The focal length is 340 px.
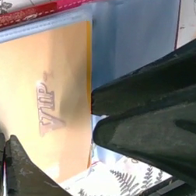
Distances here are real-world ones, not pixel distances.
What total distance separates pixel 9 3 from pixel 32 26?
0.014 meters

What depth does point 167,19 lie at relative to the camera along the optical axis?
20.7 centimetres

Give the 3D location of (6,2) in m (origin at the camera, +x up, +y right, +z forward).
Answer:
(0.040, -0.037, 0.135)

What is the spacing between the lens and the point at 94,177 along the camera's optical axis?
8.81 inches

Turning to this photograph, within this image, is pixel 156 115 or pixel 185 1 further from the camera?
pixel 185 1

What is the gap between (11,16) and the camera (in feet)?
0.441

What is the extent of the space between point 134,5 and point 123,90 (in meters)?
0.045

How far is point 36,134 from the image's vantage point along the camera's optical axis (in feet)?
0.516

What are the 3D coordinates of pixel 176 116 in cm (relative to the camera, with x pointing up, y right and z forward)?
(-0.7, 3.0, 14.7)

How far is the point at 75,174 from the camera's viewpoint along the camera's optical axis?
7.43 inches

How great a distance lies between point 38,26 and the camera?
142 millimetres

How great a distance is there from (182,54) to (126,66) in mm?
33

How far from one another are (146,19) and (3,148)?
0.110m

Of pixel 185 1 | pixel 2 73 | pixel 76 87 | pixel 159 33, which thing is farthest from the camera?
pixel 185 1

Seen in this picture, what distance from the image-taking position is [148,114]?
0.480 feet

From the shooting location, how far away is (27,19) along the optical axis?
0.464ft
